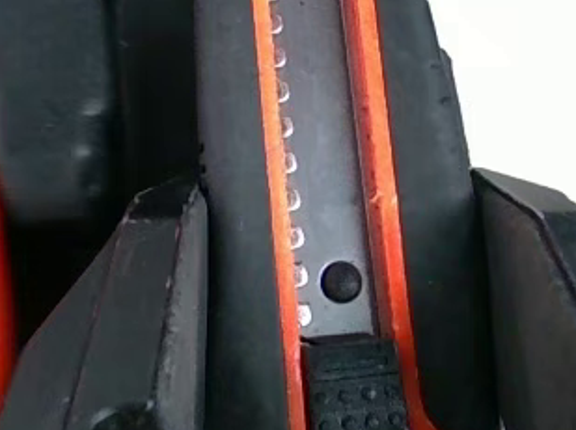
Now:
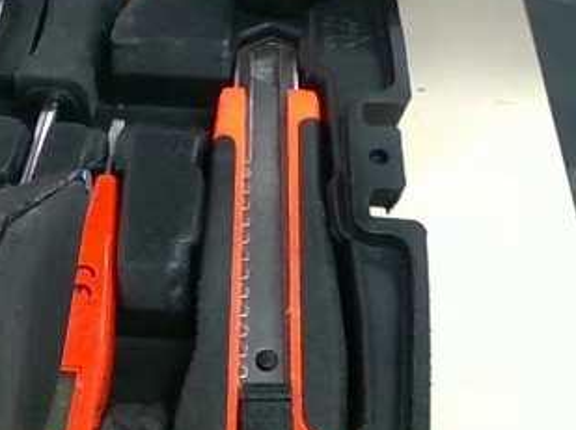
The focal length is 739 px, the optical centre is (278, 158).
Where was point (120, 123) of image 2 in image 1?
out of view
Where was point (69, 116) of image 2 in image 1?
out of view
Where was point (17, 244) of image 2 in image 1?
on the gripper
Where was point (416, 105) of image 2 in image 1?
out of view
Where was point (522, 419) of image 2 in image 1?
hidden
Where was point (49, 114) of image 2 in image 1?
out of view
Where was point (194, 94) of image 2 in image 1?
out of view
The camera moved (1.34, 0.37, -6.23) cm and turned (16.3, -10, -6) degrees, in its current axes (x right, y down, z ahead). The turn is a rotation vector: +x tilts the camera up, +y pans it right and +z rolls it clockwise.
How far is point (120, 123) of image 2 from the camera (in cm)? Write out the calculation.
Match in image 1: out of view, so can't triangulate
Depth by eye ≈ 20.3 cm
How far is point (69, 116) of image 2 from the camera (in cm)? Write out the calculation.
Match in image 1: out of view, so can't triangulate
Depth by eye ≈ 20.7 cm
